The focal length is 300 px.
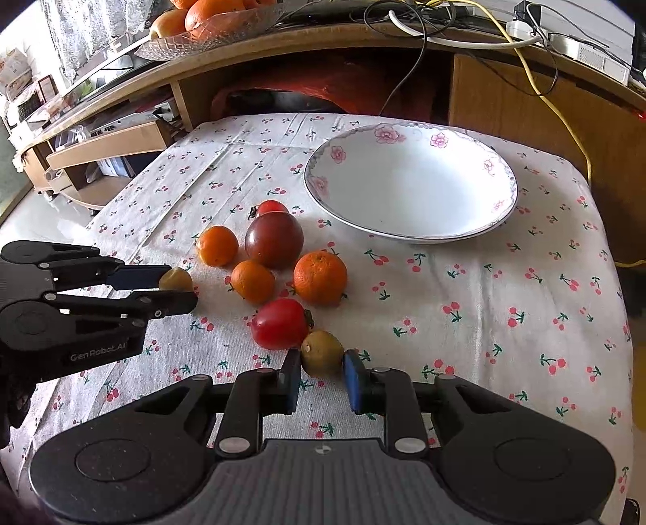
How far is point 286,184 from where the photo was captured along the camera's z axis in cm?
29.1

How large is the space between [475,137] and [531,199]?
0.111 m

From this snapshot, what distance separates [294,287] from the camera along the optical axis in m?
0.193

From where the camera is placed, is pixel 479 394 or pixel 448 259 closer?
pixel 479 394

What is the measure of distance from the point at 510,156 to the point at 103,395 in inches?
17.79

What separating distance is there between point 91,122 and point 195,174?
1.626ft

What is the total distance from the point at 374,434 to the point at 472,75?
0.366m

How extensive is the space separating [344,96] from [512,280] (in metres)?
0.328

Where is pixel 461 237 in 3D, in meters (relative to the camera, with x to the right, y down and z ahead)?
(0.085, -0.030, 0.173)

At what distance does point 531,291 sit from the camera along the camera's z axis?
17.7 centimetres

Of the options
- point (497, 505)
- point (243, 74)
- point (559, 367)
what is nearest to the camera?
point (497, 505)

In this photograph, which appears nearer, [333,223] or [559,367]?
[559,367]

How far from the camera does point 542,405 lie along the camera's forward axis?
13.0 centimetres

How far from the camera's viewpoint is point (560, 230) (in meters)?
0.205

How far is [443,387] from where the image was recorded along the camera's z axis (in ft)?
0.275

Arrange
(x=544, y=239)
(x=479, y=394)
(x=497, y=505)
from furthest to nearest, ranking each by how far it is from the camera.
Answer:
(x=544, y=239) → (x=479, y=394) → (x=497, y=505)

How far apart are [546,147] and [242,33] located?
1.391 ft

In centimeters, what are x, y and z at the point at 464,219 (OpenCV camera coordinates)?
(11.0, -5.1, 21.6)

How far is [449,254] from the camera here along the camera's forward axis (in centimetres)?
21.0

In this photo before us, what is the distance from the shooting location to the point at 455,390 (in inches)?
3.12

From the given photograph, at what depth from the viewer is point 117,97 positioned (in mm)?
336

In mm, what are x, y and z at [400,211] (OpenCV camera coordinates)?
(62, -60, 236)

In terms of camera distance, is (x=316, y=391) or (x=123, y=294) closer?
(x=316, y=391)
